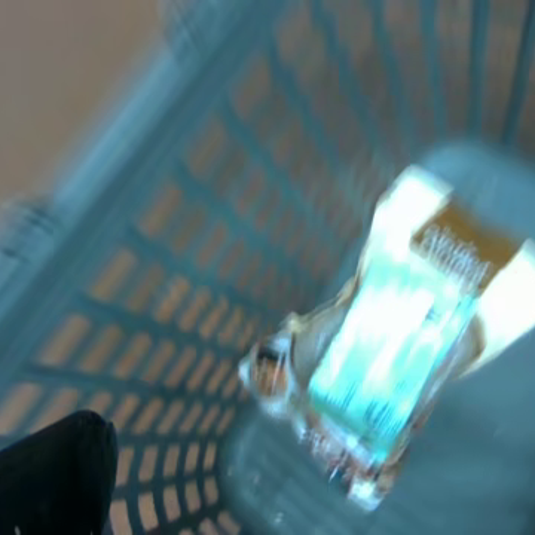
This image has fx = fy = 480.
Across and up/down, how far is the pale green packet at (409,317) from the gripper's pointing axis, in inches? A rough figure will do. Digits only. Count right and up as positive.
[2, -4]
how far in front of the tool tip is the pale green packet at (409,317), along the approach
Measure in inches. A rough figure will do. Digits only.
9
